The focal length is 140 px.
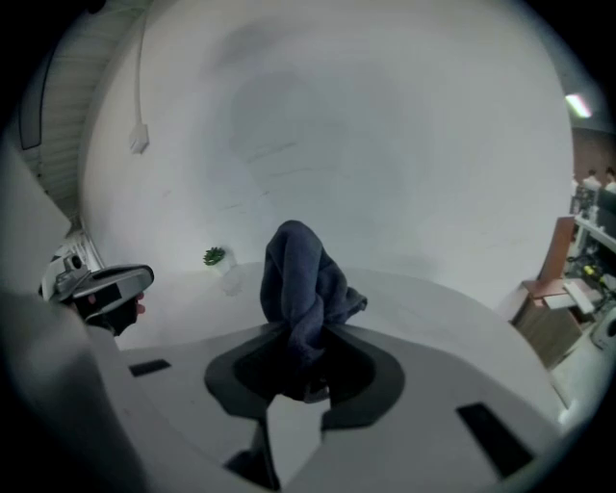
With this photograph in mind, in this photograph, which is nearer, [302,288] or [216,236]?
[302,288]

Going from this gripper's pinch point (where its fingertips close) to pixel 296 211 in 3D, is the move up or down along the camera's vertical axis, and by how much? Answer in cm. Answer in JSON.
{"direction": "up", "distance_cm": 13.9}

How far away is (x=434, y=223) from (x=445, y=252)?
0.327 ft

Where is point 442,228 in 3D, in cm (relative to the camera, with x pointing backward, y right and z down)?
(-28.9, 33.3, -4.8)

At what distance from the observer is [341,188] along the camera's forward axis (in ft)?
0.973

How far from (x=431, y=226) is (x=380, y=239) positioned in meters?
0.136

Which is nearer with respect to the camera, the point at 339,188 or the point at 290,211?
the point at 339,188

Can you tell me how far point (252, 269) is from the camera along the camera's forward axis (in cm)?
39.4

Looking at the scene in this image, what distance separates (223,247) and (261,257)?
134 mm

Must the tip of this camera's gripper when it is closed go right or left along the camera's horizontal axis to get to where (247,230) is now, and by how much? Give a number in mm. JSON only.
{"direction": "left", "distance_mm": 161}

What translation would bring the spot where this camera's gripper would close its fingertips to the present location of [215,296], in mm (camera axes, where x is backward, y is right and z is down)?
(-222, -236, 71)

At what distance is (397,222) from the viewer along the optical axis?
30.7cm

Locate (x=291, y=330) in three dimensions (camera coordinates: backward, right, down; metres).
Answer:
(-0.093, -0.013, 0.058)

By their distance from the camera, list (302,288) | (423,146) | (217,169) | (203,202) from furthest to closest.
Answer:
(203,202)
(217,169)
(423,146)
(302,288)

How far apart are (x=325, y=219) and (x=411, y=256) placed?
245 mm

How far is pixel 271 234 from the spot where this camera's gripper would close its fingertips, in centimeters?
29.4

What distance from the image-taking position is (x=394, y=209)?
29.6 cm

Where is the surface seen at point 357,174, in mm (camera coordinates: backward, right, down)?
(-278, 101, -153)

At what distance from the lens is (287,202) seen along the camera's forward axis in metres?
0.329

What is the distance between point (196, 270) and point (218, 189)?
1.163 ft

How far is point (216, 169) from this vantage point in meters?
0.314

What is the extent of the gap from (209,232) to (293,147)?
1.146 ft

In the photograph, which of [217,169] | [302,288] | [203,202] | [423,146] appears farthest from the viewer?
[203,202]

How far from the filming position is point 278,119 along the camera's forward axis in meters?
0.248

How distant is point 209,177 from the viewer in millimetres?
326

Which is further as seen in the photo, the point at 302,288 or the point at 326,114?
the point at 326,114

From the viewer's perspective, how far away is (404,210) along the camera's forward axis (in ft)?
0.956
